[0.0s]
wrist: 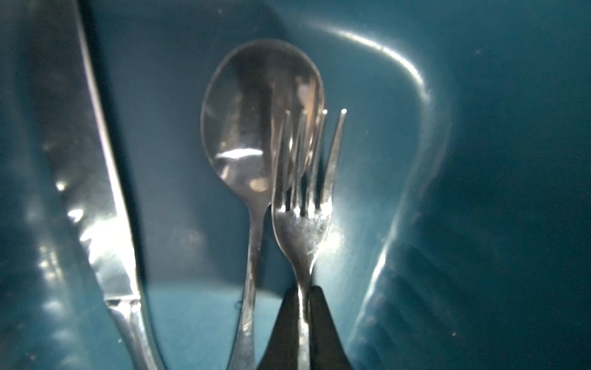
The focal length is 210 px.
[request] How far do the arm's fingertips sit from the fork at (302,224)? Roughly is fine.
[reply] 39mm
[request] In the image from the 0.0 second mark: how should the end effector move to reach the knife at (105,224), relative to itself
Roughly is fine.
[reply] left: 64mm, then up: 44mm, then back: 4mm
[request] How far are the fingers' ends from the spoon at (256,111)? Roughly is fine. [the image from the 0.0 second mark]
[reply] 78mm
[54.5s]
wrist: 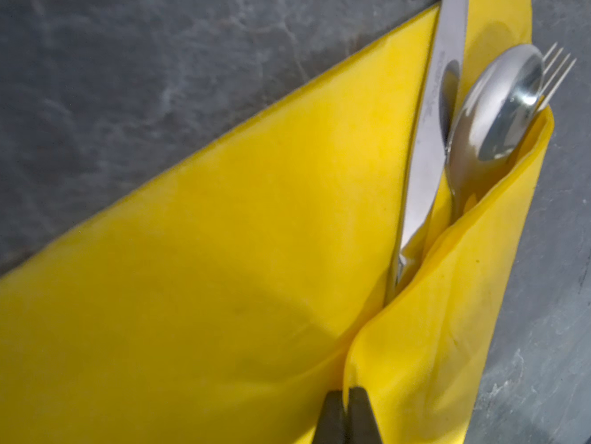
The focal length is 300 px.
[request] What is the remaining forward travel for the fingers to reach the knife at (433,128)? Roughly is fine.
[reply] 36mm
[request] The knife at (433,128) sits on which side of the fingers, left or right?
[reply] right
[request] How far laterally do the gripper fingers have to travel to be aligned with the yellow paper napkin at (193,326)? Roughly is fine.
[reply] left: 33mm
